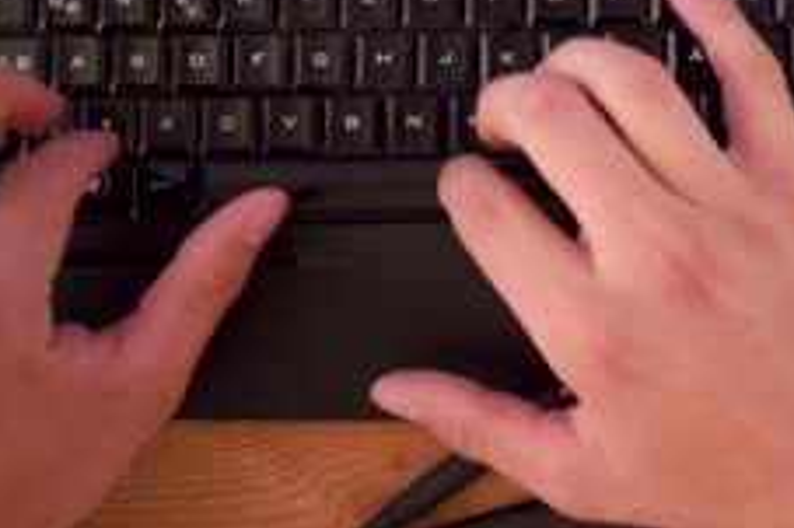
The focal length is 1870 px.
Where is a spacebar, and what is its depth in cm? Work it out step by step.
Pixel: (334, 190)
Opposite edges: (204, 180), (435, 194)
Apparent size = √((435 − 204)² + (194 − 180)²) = 231 px
True size ≈ 7.4 cm
Depth = focal length × true size / apparent size = 1870 × 7.4 / 231 = 59.9 cm
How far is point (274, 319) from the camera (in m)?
0.602
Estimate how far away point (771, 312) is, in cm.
55.8
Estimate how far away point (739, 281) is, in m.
0.557
